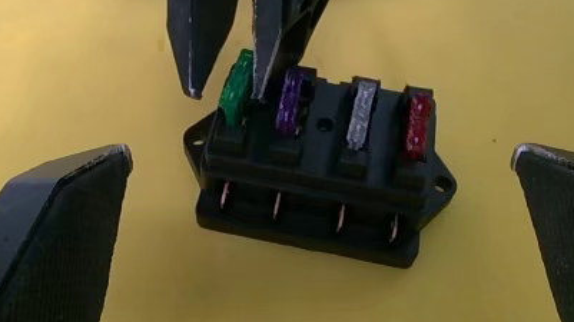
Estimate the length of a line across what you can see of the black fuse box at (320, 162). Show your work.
Actual size ~ 8.9 cm
Edge pixels: (185, 139), (455, 185)
Size in pixels = sqrt((455 - 185)**2 + (185 - 139)**2) = 274 px
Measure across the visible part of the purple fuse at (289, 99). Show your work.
Actual size ~ 1.9 cm
Edge pixels: (286, 135), (293, 68)
Size in pixels = sqrt((293 - 286)**2 + (135 - 68)**2) = 67 px
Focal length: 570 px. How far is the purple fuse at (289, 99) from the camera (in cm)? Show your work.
Distance from the camera = focal length * actual size / size in pixels = 570 * 1.9 / 67 = 16.2 cm
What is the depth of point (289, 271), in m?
0.165
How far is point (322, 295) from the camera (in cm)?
15.7
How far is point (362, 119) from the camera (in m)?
0.154
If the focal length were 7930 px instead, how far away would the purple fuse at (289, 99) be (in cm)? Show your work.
Distance from the camera = focal length * actual size / size in pixels = 7930 * 1.9 / 67 = 224.9 cm
